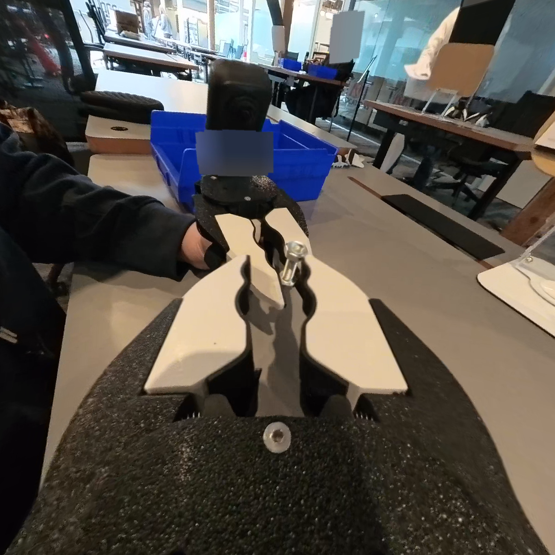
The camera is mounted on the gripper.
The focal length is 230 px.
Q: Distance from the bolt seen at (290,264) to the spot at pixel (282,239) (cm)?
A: Estimated: 4.1 centimeters.
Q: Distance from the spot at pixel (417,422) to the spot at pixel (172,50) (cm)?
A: Estimated: 425.8 centimeters.
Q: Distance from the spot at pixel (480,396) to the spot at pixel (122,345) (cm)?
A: Estimated: 33.8 centimeters.
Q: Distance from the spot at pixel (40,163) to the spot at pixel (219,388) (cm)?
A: Estimated: 33.7 centimeters.
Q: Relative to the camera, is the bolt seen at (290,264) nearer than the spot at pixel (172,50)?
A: Yep
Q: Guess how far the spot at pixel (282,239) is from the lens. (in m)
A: It's roughly 0.188 meters from the lens.
